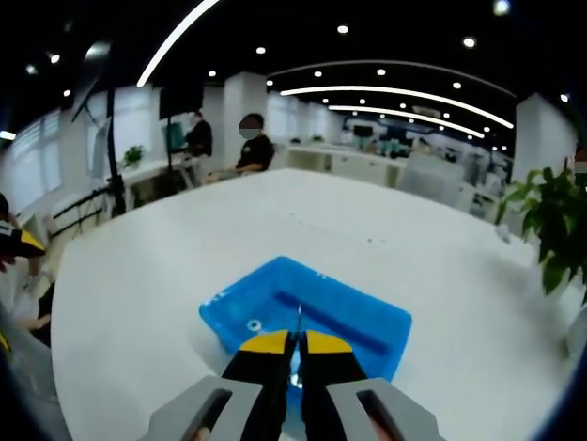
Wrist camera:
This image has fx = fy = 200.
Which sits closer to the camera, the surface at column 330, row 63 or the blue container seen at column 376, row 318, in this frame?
the blue container seen at column 376, row 318
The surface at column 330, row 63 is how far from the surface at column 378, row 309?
3.76 metres
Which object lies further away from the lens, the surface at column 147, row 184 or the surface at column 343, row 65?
the surface at column 343, row 65
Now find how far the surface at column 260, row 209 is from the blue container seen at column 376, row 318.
0.43 metres
